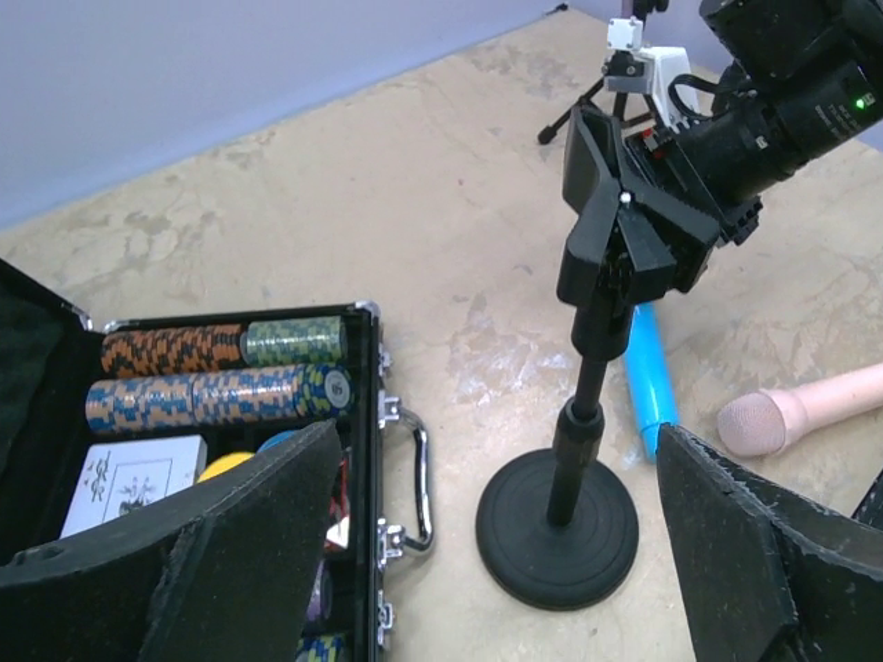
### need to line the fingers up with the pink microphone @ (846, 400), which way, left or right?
Right.

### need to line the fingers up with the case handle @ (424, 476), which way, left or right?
Left.

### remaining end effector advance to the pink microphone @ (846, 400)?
Approx. 17.9 centimeters.

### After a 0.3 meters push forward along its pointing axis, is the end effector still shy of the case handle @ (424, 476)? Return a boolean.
False

